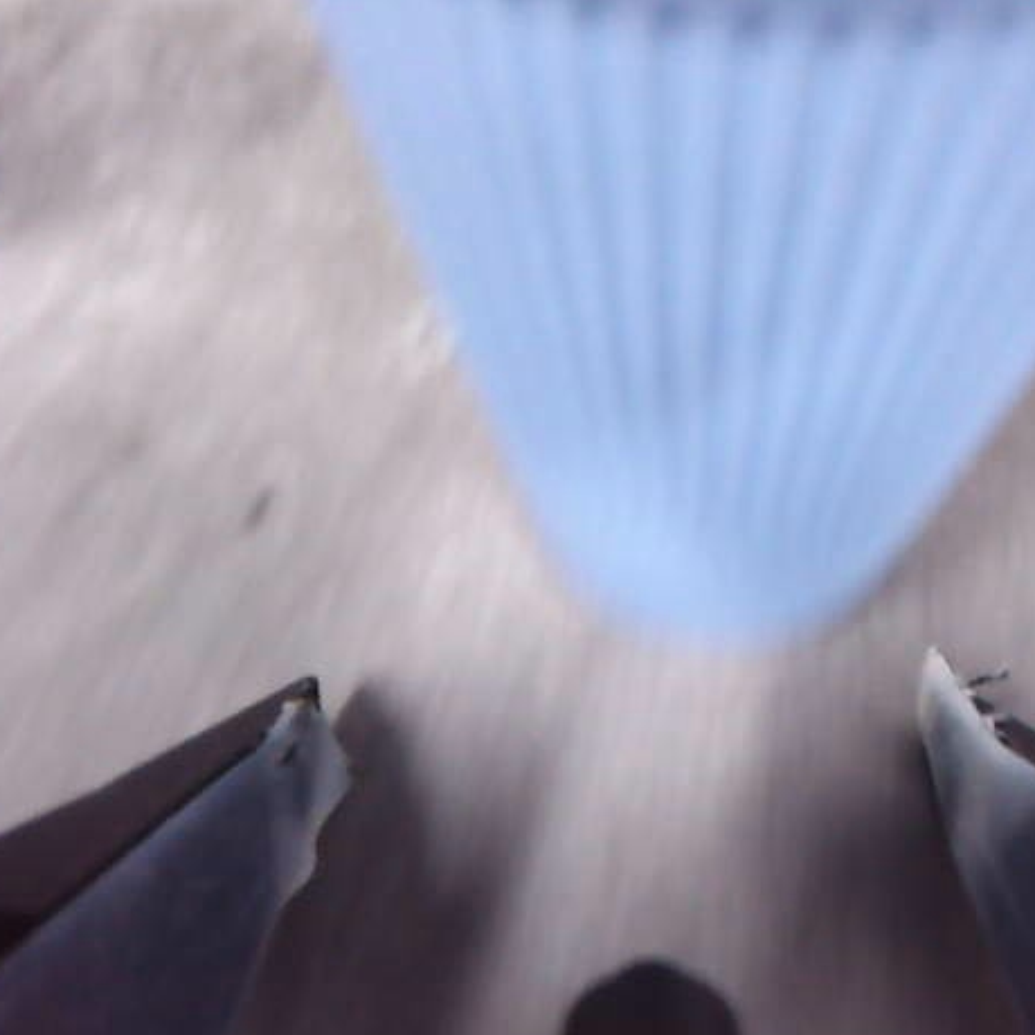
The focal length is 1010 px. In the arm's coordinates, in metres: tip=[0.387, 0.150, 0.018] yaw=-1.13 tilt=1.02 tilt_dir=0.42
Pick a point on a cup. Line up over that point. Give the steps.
Cup: at (795, 266)
Going straight down, the gripper lands at: (633, 707)
Gap right in the picture ≈ 0.008 m
Gap up in the picture ≈ -0.006 m (measured parallel to the ground, though from here the point appears above the landing spot)
Picture right, in the arm's axes = (cos(yaw), sin(yaw)) = (cos(-1.13), sin(-1.13)) = (0.427, -0.904)
Picture up, in the arm's axes = (-sin(yaw), cos(yaw)) = (0.904, 0.427)
Move = gap right · picture right + gap up · picture up = 0.008 · (0.427, -0.904) + (-0.006) · (0.904, 0.427) = (-0.002, -0.010) m
Goal = tip + move = (0.387, 0.150) + (-0.002, -0.010) = (0.385, 0.140) m
Distance to move = √((-0.002)² + (-0.010)²) = 0.010 m
Lined up already (within 0.02 m)? 0.010 < 0.02, so yes
